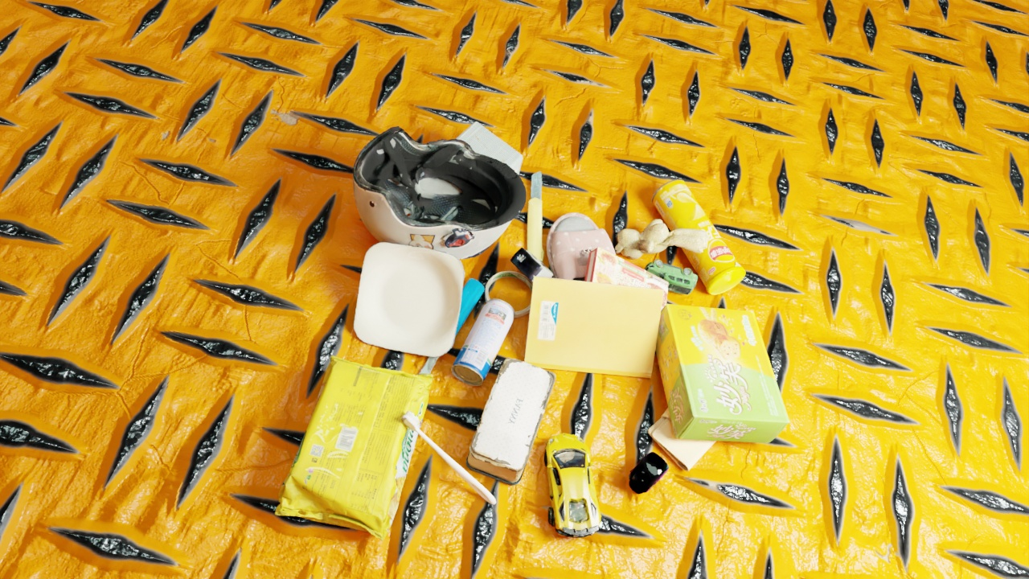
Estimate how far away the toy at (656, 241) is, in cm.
126.3
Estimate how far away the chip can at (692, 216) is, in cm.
130.3
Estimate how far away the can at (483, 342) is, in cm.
114.1
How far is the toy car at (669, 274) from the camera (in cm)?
126.2
